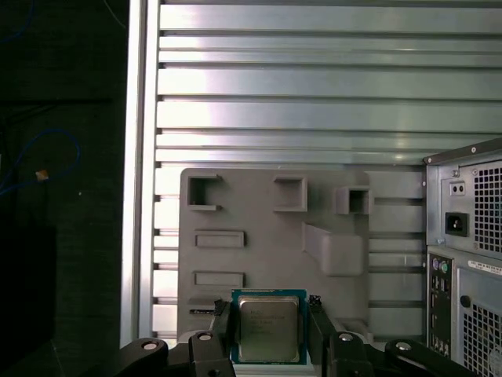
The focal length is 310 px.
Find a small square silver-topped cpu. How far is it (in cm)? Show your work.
Position in the image: (269, 317)
Edge pixels: (269, 296), (269, 362)
Apparent span = 362 - 296 = 66 px
Actual span ≈ 3.2 cm
Distance = focal length · actual span / apparent span = 310 · 3.2 / 66 = 15.0 cm
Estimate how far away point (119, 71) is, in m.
1.228
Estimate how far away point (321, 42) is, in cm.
37.2
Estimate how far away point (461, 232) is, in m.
0.312
